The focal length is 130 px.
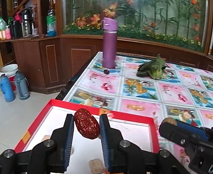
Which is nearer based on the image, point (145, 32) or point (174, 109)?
point (174, 109)

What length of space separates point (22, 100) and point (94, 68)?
1326 millimetres

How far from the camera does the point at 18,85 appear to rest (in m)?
1.333

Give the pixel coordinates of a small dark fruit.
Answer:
(106, 71)

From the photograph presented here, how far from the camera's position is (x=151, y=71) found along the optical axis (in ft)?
1.735

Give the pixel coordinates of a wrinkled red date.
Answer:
(87, 126)

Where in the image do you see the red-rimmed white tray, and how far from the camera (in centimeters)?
(130, 118), 31.1 centimeters

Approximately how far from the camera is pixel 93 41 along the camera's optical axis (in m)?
1.332

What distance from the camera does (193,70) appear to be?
0.636 meters

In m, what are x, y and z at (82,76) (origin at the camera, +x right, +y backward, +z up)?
(-0.087, -0.488, 0.041)

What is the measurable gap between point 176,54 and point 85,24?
1.051 meters

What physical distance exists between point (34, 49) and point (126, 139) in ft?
4.600

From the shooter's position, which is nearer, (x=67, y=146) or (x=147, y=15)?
(x=67, y=146)

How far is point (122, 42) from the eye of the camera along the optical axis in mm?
1301

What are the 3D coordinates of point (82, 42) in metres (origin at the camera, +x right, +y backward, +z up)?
(-0.243, -1.343, 0.478)

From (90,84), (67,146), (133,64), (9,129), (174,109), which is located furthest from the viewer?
(9,129)

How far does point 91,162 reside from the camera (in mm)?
193

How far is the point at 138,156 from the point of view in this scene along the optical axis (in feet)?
0.225

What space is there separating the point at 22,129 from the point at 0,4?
1.726 metres

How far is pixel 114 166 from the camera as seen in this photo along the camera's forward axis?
66 millimetres
